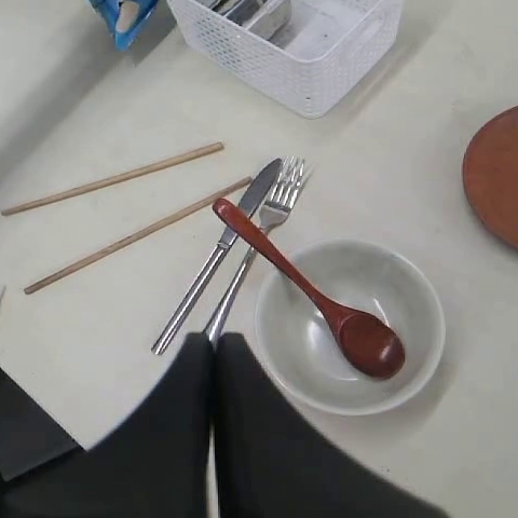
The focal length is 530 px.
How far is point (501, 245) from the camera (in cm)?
42.1
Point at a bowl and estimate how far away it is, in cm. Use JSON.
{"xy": [359, 274], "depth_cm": 41.8}
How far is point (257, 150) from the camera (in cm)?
51.4
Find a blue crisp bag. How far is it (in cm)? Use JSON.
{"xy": [122, 24], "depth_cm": 56.6}
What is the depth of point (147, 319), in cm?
46.7
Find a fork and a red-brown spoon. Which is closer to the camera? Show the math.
Fork: at (276, 209), depth ≈ 47.8 cm
Red-brown spoon: at (367, 342), depth ≈ 38.4 cm
Comparison: 38.4 < 47.8
Closer: red-brown spoon
